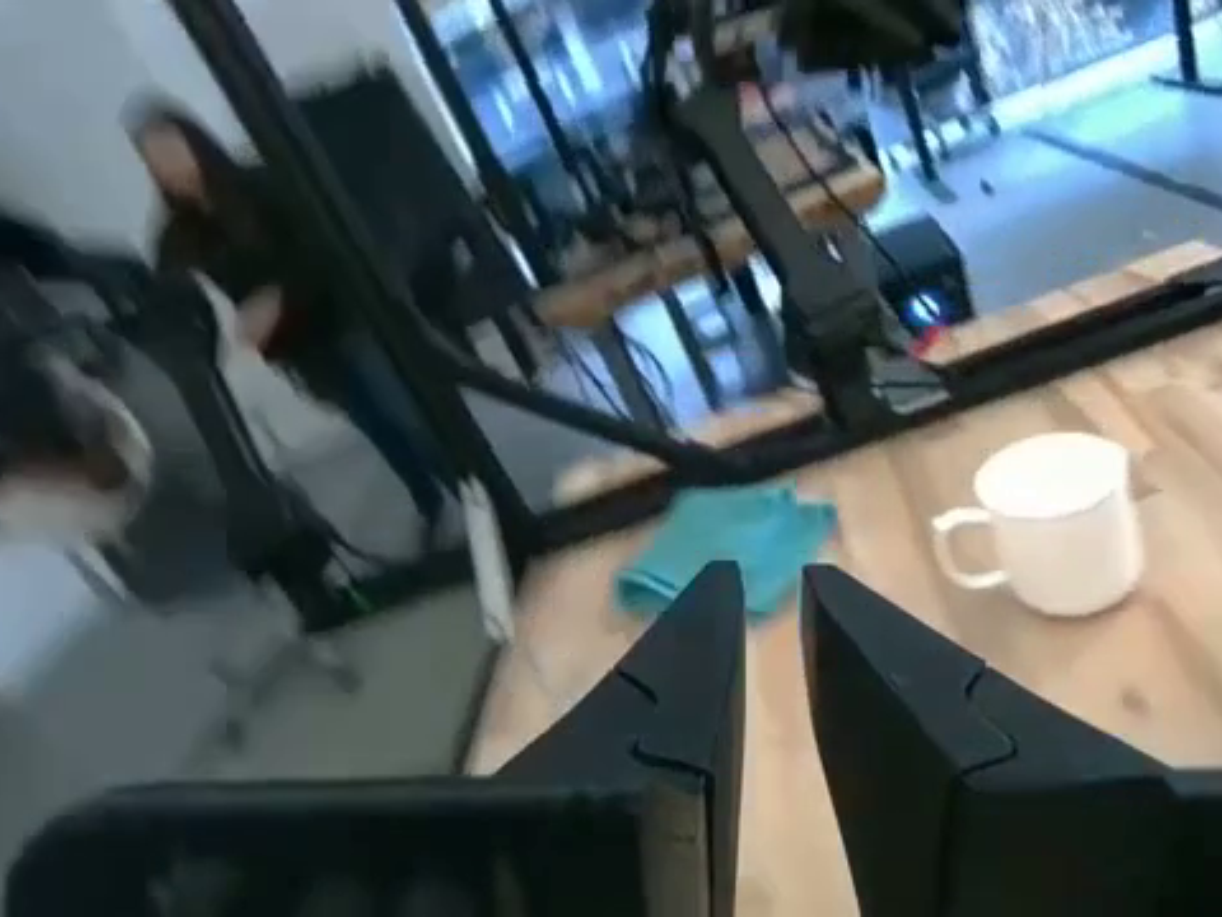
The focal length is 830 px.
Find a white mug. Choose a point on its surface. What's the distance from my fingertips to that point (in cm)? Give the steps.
Where the fingertips would meet: at (792, 597), depth ≈ 10.9 cm
White mug: at (1052, 482), depth ≈ 49.7 cm
Ahead = object depth - fingertip depth = 49.7 - 10.9 = 38.8 cm
Right of the fingertips ≈ 19.4 cm
Down from the fingertips ≈ -0.2 cm
Straight-line distance = √(ahead² + right² + down²) = √(38.8² + 19.4² + (-0.2)²) = 43.4 cm
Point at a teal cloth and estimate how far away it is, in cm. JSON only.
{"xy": [752, 526], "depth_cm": 72.2}
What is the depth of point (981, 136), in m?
4.569
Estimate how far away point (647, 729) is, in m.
0.063
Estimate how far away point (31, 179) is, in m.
3.265
